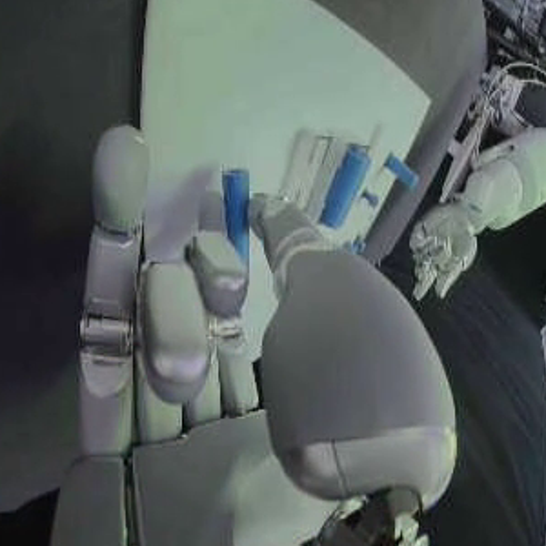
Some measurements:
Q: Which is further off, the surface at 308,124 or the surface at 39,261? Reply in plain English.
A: The surface at 308,124 is farther.
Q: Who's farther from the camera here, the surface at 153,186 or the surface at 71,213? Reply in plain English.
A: The more distant is the surface at 153,186.
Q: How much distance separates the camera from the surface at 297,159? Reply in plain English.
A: I'd estimate 6.8 in.
